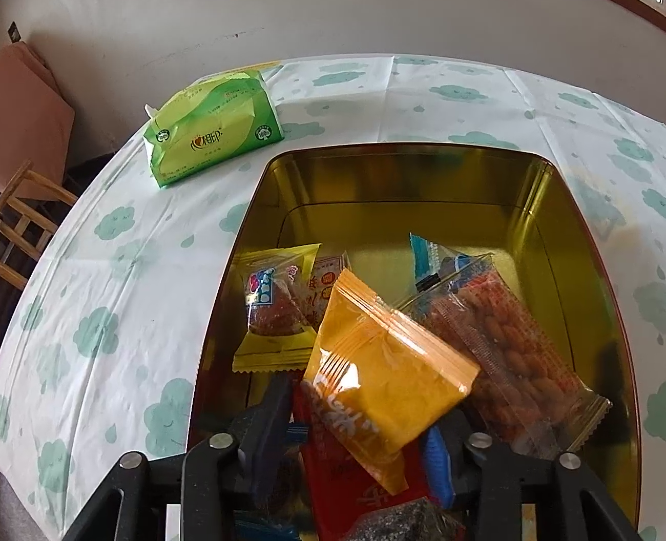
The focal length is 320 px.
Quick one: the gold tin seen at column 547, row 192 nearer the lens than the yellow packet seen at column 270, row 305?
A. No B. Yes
A

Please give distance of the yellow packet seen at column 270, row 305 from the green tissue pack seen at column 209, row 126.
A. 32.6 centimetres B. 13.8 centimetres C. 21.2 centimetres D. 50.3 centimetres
C

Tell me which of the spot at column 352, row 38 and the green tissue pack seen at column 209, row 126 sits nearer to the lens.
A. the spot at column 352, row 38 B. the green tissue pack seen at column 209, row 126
B

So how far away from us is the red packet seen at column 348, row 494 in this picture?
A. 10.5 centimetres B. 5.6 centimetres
A

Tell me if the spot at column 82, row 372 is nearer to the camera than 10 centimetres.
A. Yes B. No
B

